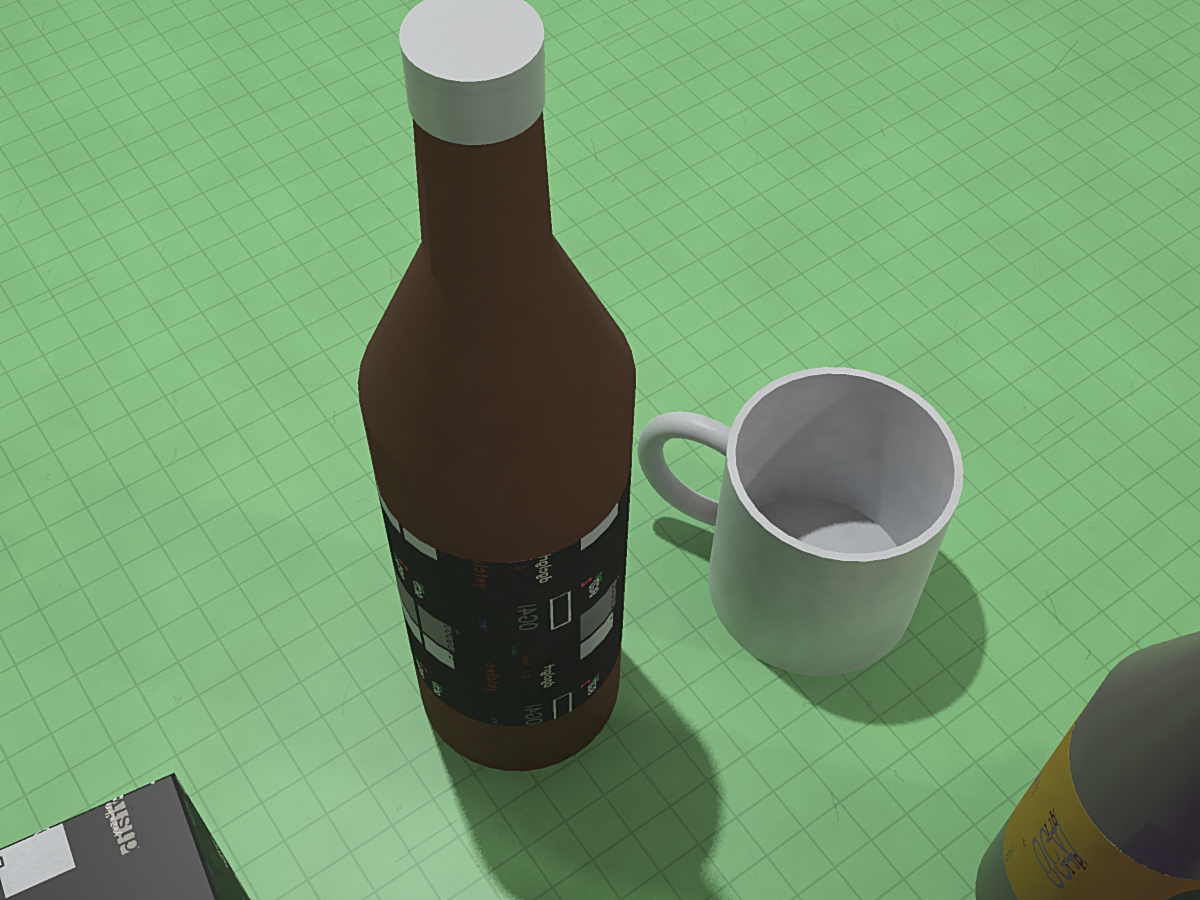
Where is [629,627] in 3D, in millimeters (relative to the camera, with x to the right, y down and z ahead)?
(12, 69, 552)

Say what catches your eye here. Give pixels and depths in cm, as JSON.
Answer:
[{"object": "mug", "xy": [824, 493], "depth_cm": 58.0}]

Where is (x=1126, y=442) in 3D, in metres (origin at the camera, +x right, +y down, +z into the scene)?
(0.226, -0.003, 0.607)

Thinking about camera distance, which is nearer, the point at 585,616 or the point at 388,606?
the point at 585,616

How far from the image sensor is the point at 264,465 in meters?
0.594

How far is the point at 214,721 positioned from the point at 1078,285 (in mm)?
427

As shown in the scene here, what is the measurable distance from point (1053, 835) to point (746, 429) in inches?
6.91

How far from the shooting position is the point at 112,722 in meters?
0.527

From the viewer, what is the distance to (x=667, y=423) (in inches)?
20.51

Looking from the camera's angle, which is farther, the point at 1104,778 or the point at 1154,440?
the point at 1154,440

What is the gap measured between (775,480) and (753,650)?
0.070m

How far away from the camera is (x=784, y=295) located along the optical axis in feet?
2.139

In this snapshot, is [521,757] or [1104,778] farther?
[521,757]

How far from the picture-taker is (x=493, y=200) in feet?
1.026

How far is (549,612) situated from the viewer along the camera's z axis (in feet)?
1.391

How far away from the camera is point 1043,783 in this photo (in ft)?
1.395

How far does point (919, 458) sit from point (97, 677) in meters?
0.320

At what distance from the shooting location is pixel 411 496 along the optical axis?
1.249ft
